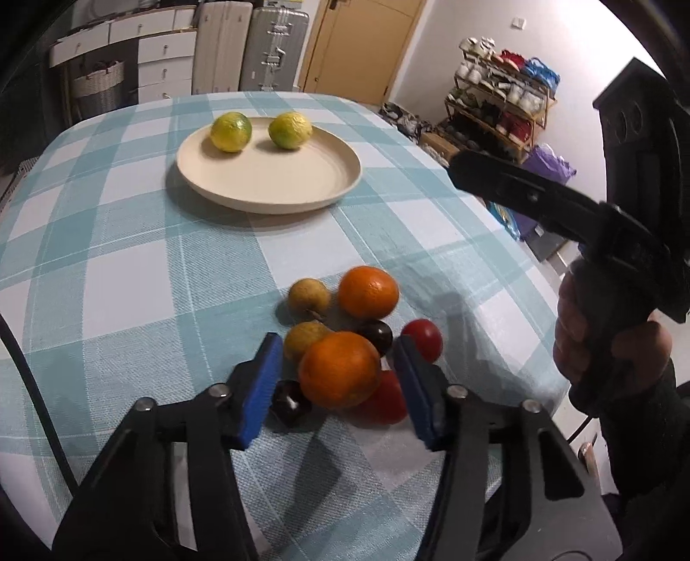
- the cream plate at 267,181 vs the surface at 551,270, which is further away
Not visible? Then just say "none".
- The surface at 551,270.
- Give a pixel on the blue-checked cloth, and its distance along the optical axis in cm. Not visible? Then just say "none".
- 129,259, 18.0 cm
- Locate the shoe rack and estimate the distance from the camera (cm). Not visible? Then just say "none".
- 500,99, 127.3 cm
